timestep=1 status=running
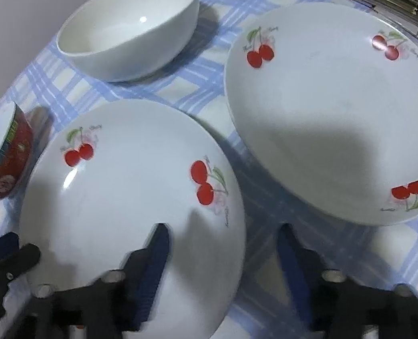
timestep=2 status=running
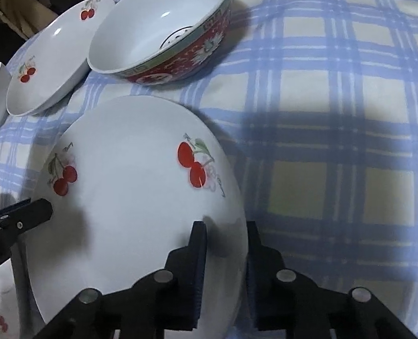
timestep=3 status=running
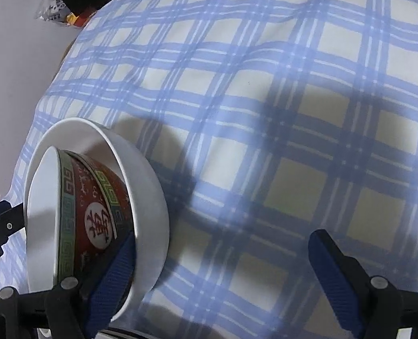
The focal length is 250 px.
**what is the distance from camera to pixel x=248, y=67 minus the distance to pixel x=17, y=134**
That's about -0.711 meters.

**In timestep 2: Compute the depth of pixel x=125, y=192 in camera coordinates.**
Around 0.161 meters.

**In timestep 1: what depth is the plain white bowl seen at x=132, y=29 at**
Maybe 0.229 meters.

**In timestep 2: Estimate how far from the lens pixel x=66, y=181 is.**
It's 0.179 meters away.

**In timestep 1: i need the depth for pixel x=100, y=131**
0.186 meters or so.

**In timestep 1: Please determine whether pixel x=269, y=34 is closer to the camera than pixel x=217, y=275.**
no

